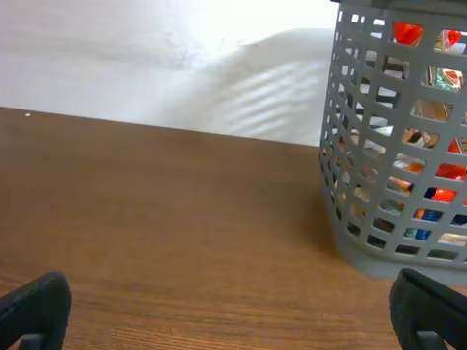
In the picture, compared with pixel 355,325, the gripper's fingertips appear higher.
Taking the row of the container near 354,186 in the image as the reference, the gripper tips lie below it.
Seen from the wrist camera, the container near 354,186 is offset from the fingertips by 11 cm to the right.
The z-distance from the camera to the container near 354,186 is 30 cm.
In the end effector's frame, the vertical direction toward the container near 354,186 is down.
